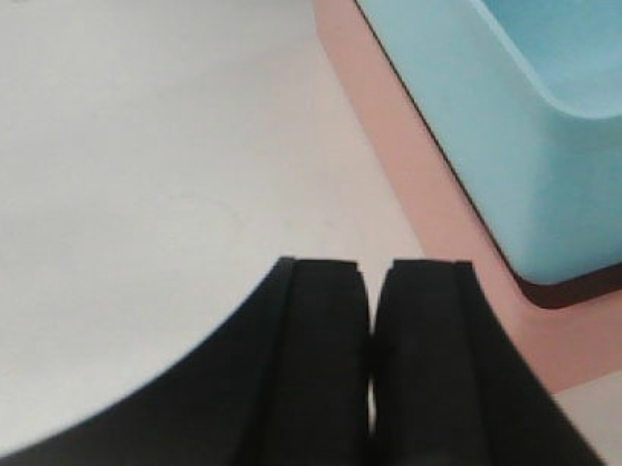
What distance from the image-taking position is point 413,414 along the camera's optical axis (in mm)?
81

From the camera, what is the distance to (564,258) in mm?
247

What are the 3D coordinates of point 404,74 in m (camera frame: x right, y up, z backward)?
(0.039, 0.066, -0.307)

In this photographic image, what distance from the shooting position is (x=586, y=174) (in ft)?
0.692

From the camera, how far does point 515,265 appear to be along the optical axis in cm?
25.6

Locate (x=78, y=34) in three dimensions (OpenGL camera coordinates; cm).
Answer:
(-14.6, 12.6, -47.7)

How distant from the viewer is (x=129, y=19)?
1.589ft

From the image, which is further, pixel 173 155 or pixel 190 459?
pixel 173 155

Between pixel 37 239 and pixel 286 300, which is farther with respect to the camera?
pixel 37 239

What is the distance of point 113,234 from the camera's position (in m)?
0.396

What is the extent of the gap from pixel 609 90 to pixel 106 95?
0.927ft

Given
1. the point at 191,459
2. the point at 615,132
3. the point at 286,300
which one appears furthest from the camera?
the point at 615,132

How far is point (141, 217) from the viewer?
40.1 cm

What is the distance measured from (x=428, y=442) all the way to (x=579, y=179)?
15.5 cm

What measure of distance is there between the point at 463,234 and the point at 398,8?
0.092 m

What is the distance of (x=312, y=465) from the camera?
0.248 feet

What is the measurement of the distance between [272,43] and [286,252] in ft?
0.525

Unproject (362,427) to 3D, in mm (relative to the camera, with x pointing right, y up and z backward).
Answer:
(6, -20, -81)

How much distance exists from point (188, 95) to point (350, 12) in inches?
5.05

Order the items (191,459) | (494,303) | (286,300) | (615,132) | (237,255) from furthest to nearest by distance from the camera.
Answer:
(237,255)
(494,303)
(615,132)
(286,300)
(191,459)

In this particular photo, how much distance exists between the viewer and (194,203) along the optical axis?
406 millimetres

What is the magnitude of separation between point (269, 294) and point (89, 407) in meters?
0.269

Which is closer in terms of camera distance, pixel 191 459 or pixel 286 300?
pixel 191 459
